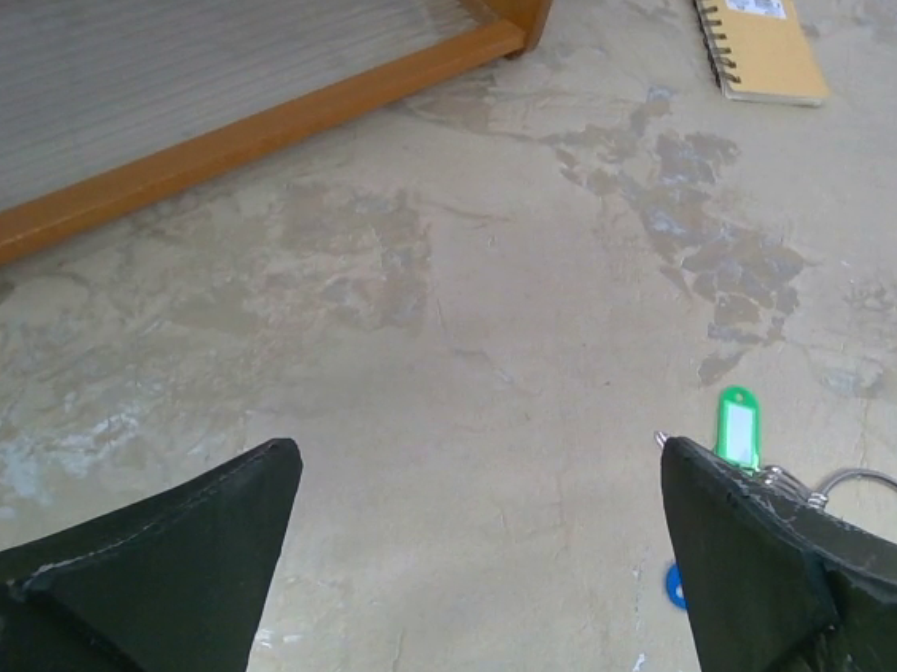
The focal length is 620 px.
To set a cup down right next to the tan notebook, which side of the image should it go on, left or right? Right.
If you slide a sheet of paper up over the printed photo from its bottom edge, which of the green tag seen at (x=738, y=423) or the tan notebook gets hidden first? The green tag.
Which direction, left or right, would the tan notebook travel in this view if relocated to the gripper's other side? Left.
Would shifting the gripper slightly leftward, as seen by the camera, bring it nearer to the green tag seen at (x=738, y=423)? No.
